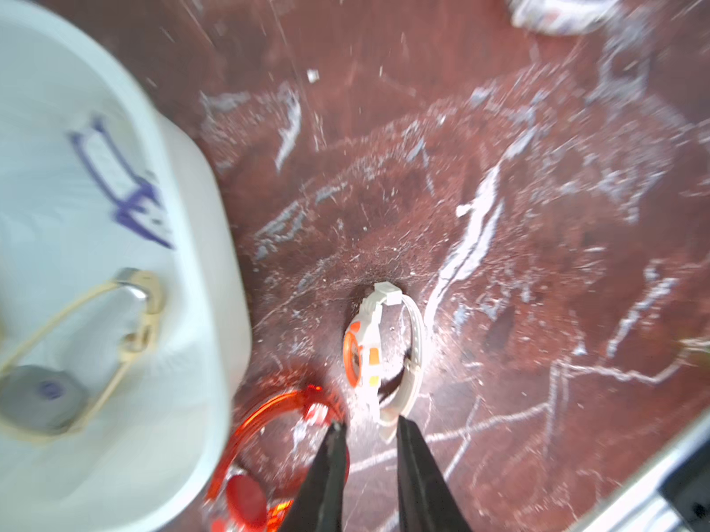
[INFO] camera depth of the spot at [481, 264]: 16.4cm
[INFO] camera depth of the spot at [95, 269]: 15.8cm
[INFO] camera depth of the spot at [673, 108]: 15.4cm
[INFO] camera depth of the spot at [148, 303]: 15.0cm
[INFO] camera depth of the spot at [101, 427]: 14.8cm
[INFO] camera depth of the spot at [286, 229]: 16.0cm
